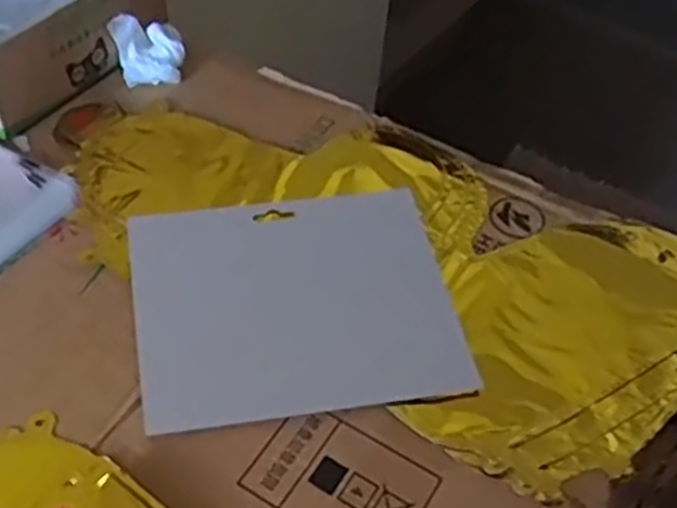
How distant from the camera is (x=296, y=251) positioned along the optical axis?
546 millimetres

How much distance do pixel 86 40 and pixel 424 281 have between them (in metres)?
0.32

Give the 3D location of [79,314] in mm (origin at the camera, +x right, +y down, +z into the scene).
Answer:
(-159, 37, 511)

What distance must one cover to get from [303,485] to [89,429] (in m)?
0.12

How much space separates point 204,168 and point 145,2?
0.16 meters

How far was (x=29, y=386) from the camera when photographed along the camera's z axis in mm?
474

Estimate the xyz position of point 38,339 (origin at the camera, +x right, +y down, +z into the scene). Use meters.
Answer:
(-0.180, 0.051, 0.499)

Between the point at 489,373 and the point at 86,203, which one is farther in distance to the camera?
the point at 86,203

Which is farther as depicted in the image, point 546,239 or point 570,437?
point 546,239

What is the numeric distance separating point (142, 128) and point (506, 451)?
34.4cm

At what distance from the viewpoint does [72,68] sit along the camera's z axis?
25.09 inches

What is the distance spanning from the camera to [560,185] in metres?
1.04

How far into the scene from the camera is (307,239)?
55.3 cm

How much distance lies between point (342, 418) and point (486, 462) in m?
0.08

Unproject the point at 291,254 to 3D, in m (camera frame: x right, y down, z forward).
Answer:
(-0.031, 0.001, 0.545)

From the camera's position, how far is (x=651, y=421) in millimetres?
505

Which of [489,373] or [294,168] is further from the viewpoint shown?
[294,168]

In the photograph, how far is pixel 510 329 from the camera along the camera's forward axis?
532 mm

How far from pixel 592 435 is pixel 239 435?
0.665 feet

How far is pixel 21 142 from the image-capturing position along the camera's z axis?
61.6cm

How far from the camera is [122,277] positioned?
0.53 m
